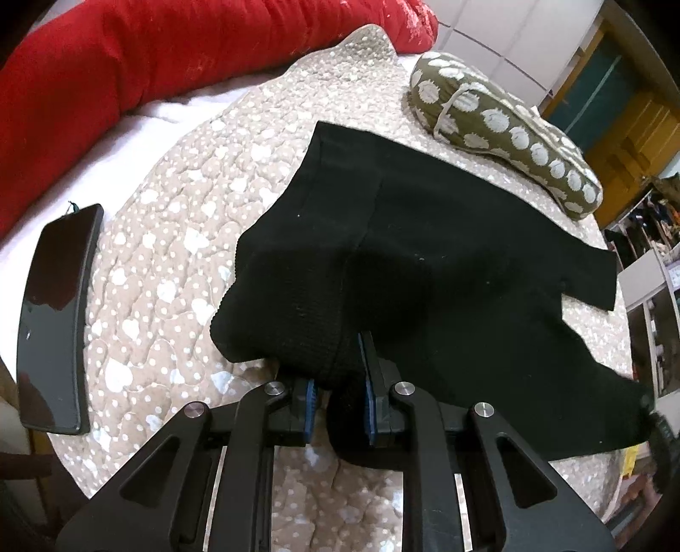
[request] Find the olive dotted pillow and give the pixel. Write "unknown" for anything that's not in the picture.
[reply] (502,128)
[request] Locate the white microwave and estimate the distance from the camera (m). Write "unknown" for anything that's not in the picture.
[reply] unknown
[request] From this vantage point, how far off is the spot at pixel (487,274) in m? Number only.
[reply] 0.184
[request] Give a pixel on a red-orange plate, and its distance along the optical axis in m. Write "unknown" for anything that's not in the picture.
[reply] unknown
